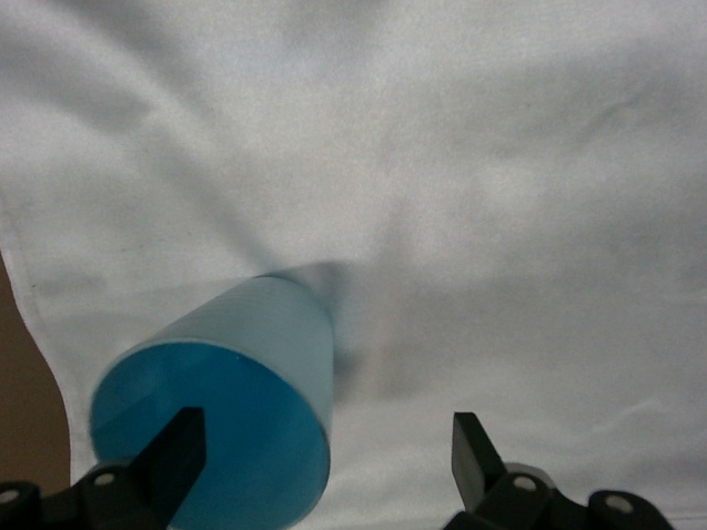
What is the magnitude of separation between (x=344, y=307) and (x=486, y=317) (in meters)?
0.065

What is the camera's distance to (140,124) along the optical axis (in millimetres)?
182

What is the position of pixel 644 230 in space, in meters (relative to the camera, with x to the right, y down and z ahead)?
(0.123, -0.015, 0.179)

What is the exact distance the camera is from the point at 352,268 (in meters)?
0.195

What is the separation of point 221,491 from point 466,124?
6.59 inches

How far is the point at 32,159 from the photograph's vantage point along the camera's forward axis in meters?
0.192

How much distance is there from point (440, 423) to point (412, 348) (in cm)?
4.3

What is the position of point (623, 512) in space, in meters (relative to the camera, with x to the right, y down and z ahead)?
(0.058, 0.054, 0.091)

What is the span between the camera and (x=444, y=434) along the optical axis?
0.699 feet

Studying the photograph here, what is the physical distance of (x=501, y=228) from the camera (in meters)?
0.184

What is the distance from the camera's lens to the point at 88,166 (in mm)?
191

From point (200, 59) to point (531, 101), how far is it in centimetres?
13.3

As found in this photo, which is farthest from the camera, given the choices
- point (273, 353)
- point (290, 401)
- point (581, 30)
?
point (290, 401)

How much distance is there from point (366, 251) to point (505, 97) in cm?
8.4

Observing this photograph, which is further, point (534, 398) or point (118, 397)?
point (534, 398)

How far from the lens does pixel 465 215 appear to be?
0.604 feet

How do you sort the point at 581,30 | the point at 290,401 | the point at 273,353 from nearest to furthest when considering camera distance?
the point at 273,353, the point at 581,30, the point at 290,401

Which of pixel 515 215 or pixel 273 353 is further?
pixel 515 215

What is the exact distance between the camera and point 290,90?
0.174 metres

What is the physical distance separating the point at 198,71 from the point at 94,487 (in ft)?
0.492

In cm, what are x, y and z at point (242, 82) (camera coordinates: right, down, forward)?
(-4.5, -7.4, 17.5)

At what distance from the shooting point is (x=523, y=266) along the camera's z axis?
0.188m
